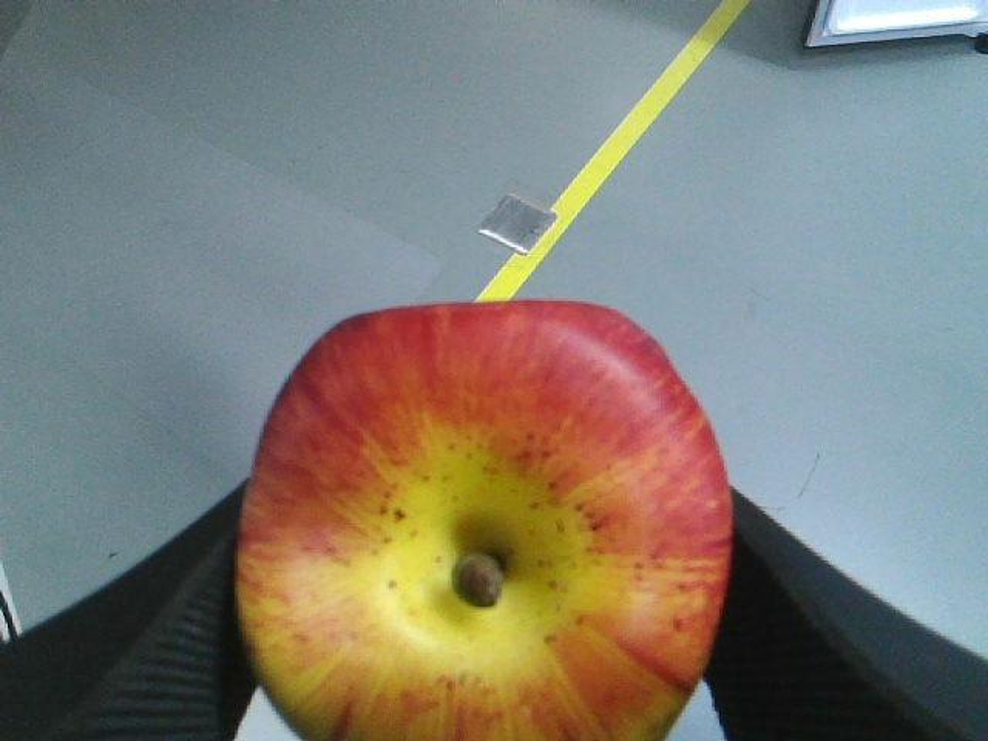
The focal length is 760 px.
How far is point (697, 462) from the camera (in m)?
0.102
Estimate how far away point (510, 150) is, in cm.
157.8
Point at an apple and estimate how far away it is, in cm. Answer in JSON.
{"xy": [485, 533], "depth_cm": 10.6}
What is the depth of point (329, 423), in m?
0.112
